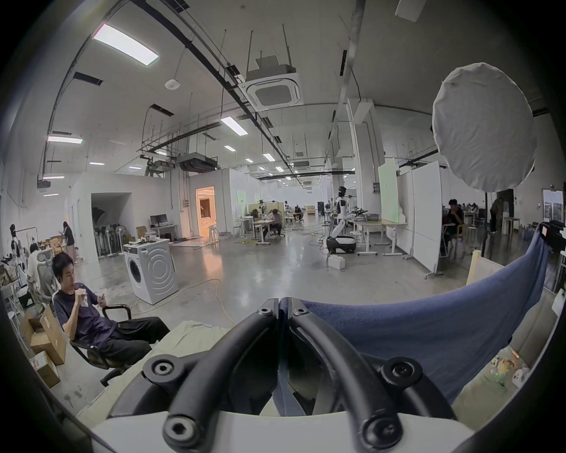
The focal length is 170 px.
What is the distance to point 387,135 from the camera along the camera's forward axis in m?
4.744

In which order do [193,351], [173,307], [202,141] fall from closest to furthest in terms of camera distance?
1. [193,351]
2. [173,307]
3. [202,141]

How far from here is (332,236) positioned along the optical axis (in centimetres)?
379.7

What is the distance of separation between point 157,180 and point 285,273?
21.285 ft

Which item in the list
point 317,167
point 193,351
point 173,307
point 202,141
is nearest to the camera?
point 193,351

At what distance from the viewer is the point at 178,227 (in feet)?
19.662

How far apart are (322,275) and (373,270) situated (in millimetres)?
922

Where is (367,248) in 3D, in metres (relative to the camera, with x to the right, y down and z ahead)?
(1.953, 0.498, 3.561)

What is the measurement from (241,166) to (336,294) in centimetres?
650.5

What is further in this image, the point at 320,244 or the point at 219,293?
the point at 320,244

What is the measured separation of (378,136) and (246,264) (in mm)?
5726

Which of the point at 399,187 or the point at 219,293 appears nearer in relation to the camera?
the point at 219,293

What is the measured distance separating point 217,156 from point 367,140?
577.9 centimetres

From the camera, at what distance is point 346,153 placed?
6112mm

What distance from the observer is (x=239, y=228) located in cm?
651.7

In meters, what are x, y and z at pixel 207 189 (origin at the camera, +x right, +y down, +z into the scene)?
(-3.158, -1.576, 6.436)

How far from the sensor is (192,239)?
6.383 meters

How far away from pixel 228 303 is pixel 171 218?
18.842 feet

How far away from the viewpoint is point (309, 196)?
6.693 metres

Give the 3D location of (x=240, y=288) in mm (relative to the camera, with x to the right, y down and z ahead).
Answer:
(-664, 948, 2446)

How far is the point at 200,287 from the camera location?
2.452m

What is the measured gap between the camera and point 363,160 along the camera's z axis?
4787mm

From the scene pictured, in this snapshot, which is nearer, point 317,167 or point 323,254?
point 323,254
